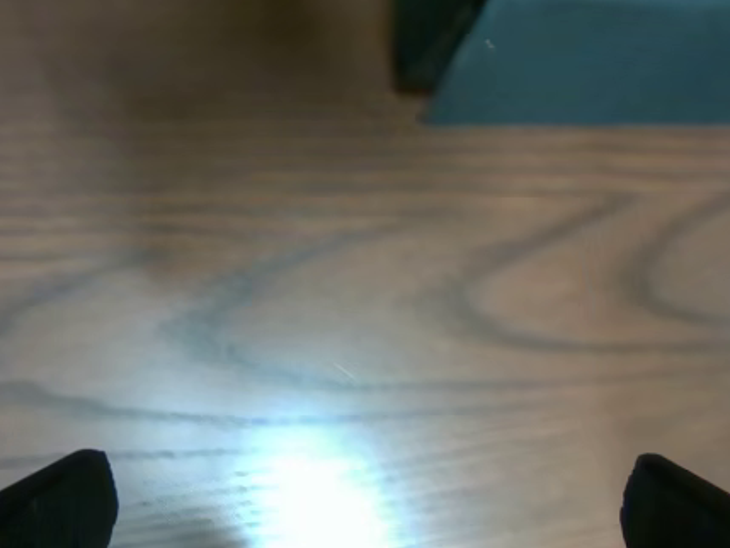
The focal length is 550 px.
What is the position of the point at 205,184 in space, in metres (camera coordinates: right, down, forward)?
(-0.064, -0.036, 0.223)

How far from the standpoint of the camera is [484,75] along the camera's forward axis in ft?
0.64

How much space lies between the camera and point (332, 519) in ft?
0.81

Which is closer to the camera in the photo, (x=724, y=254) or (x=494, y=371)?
(x=494, y=371)

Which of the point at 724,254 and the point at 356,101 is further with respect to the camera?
the point at 724,254

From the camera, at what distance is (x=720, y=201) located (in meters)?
0.28

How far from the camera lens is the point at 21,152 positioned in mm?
207

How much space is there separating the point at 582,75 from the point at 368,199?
9.5 centimetres

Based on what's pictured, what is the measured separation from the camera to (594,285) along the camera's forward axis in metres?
0.27

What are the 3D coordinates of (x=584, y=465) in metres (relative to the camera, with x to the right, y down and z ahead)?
(0.110, 0.096, 0.273)

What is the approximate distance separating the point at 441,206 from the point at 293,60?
87 millimetres

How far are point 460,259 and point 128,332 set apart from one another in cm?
14.4

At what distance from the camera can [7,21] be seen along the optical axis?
0.666 ft

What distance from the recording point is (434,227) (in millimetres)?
245

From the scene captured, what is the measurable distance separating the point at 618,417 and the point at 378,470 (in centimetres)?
12.5

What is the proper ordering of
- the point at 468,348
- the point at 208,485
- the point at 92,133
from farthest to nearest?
the point at 468,348 > the point at 208,485 > the point at 92,133

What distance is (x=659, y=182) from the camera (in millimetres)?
268

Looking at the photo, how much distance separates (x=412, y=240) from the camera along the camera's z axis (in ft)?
0.80

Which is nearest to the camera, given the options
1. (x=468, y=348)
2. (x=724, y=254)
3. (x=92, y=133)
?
(x=92, y=133)

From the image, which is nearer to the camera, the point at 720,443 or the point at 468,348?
the point at 468,348

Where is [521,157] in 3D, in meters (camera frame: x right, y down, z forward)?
(0.071, -0.053, 0.251)

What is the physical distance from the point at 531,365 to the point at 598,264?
58mm

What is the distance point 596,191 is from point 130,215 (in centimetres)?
20.7
